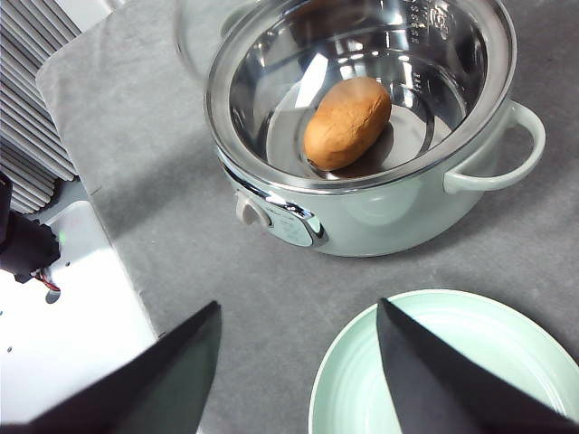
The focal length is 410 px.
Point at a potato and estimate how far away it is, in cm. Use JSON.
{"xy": [350, 117], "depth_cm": 33.7}
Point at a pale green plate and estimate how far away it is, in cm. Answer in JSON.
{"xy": [350, 402], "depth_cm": 32.7}
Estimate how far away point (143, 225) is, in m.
0.474
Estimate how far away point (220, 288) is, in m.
0.412
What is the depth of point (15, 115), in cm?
135.5
